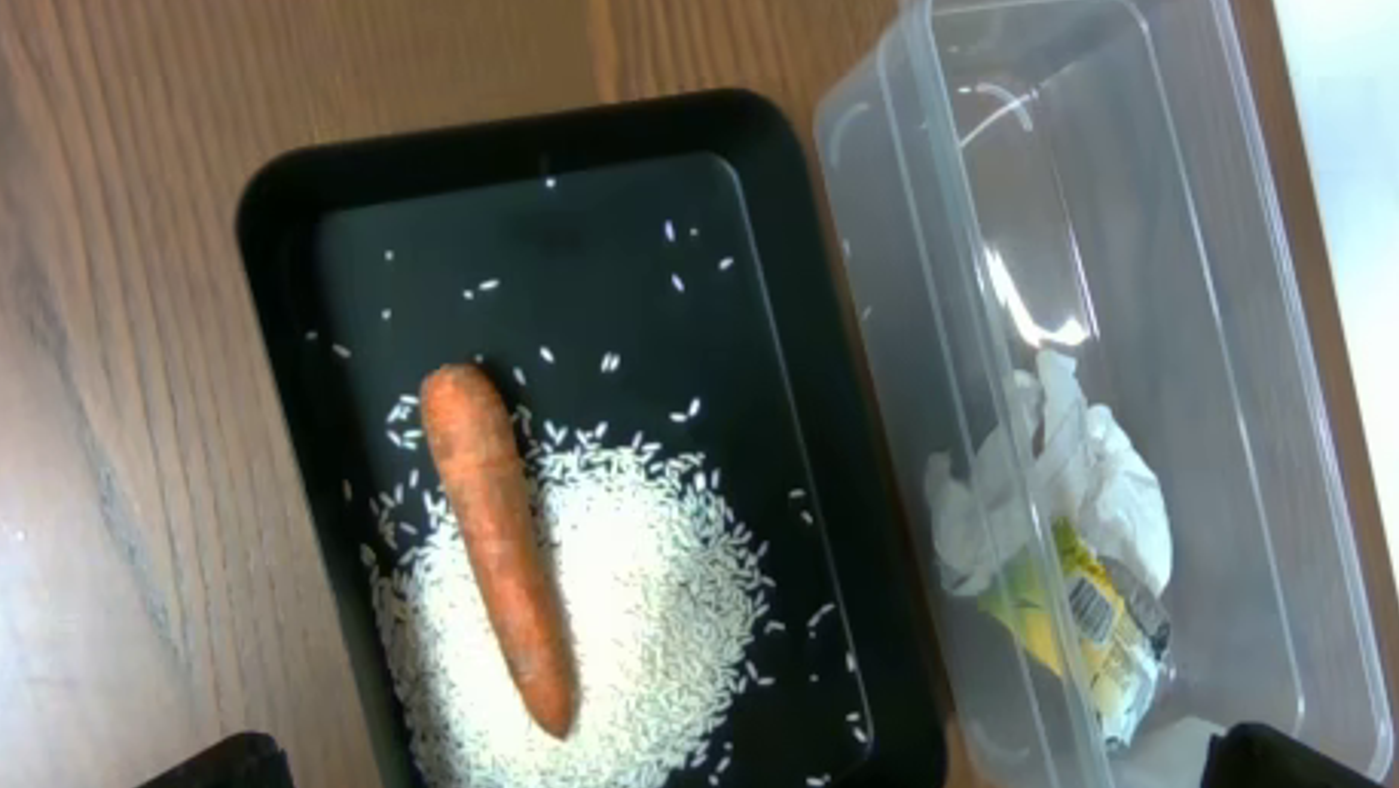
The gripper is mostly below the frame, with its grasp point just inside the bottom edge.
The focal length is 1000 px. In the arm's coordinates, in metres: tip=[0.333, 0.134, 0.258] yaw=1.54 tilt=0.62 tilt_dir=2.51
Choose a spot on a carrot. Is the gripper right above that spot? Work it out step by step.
Carrot: at (465, 416)
Going straight down, the gripper lands at: (445, 559)
Offset right in the image: about 0.003 m
Offset up in the image: about 0.047 m
Image right, in the arm's axes = (cos(yaw), sin(yaw)) = (cos(1.54), sin(1.54)) = (0.031, 1.000)
Image up, in the arm's axes = (-sin(yaw), cos(yaw)) = (-1.000, 0.031)
Move = offset right * image right + offset up * image up = 0.003 * (0.031, 1.000) + 0.047 * (-1.000, 0.031) = (-0.047, 0.004) m
New position = tip + move = (0.333, 0.134) + (-0.047, 0.004) = (0.286, 0.138) m
Length of the move = sqrt((-0.047)^2 + 0.004^2) = 0.047 m
Lined up (within 0.02 m)? 0.047 >= 0.02, so no
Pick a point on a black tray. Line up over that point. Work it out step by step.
Black tray: at (526, 203)
Going straight down, the gripper lands at: (445, 559)
Offset right in the image: about 0.025 m
Offset up in the image: about 0.127 m
Image right, in the arm's axes = (cos(yaw), sin(yaw)) = (cos(1.54), sin(1.54)) = (0.031, 1.000)
Image up, in the arm's axes = (-sin(yaw), cos(yaw)) = (-1.000, 0.031)
Move = offset right * image right + offset up * image up = 0.025 * (0.031, 1.000) + 0.127 * (-1.000, 0.031) = (-0.126, 0.029) m
New position = tip + move = (0.333, 0.134) + (-0.126, 0.029) = (0.207, 0.163) m
Length of the move = sqrt((-0.126)^2 + 0.029^2) = 0.129 m
Lined up to begin with (within 0.02 m)? 0.129 >= 0.02, so no
